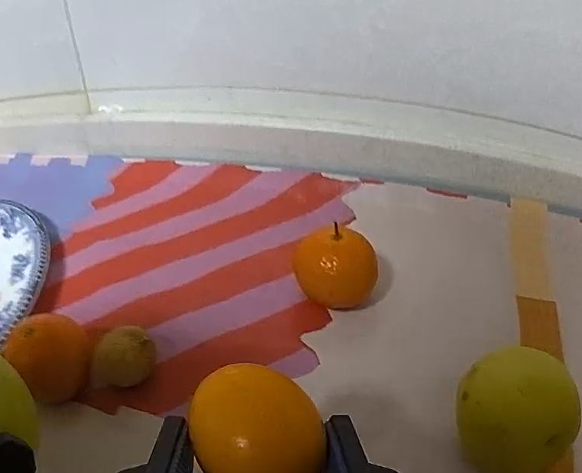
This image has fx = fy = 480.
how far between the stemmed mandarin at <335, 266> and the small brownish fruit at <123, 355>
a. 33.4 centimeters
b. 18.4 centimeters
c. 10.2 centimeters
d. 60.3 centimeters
c. 10.2 centimeters
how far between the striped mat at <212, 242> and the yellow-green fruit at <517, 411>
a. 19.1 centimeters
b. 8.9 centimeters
a. 19.1 centimeters
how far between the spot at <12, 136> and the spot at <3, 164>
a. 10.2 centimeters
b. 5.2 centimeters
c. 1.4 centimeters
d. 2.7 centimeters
d. 2.7 centimeters
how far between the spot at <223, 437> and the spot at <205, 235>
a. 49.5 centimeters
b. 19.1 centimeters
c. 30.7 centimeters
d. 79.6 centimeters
b. 19.1 centimeters
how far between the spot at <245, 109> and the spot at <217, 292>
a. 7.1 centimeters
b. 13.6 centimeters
b. 13.6 centimeters
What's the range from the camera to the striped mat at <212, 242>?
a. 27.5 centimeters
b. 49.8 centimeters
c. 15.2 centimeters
a. 27.5 centimeters
